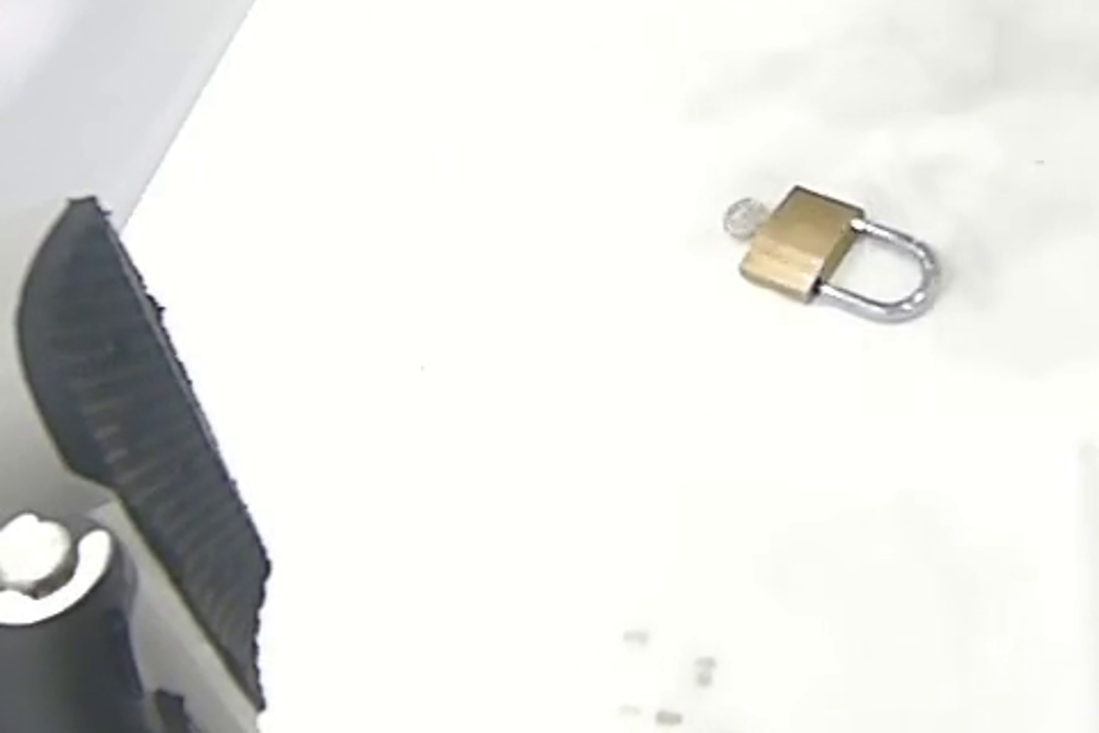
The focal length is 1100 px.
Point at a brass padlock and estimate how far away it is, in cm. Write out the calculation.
Pixel: (802, 237)
Edge pixels: (727, 218), (935, 290)
Size in pixels = √((935 - 727)² + (290 - 218)²) = 220 px
True size ≈ 9.2 cm
Distance = focal length · true size / size in pixels = 1100 · 9.2 / 220 = 46.0 cm
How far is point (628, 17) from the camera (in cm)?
56.0
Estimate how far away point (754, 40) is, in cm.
52.7
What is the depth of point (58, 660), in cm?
7.1
